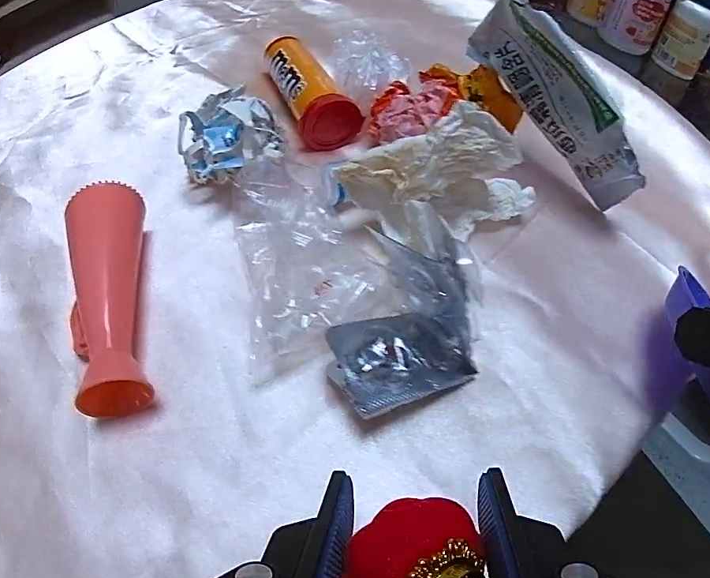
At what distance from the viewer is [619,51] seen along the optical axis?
1.304 ft

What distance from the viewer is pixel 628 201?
0.232 metres

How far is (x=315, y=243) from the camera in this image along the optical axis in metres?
0.199

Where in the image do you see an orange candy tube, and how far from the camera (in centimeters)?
[312, 91], 23.1 centimeters

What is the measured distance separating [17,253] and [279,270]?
0.452ft

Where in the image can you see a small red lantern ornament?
[410,577]

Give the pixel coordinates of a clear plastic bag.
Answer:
[299,265]

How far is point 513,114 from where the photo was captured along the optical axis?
0.753ft

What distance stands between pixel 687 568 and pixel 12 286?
45.3 cm

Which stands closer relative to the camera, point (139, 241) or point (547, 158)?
point (139, 241)

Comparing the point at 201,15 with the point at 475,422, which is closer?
the point at 475,422

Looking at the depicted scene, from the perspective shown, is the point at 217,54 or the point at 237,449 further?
the point at 217,54

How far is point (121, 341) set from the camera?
15.2 centimetres

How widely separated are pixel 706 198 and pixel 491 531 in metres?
0.262

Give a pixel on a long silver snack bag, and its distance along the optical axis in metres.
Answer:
(563,99), 0.196 metres

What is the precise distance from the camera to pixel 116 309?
0.157m

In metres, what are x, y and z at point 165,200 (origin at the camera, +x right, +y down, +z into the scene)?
(-0.090, -0.044, 0.216)

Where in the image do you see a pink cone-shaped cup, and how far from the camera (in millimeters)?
(105, 304), 155 millimeters

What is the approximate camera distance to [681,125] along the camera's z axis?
0.269 m

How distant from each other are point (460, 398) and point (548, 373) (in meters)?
0.037

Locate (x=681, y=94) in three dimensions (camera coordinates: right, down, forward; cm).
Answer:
(30.4, -20.5, 36.8)

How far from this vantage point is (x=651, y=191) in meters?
0.241
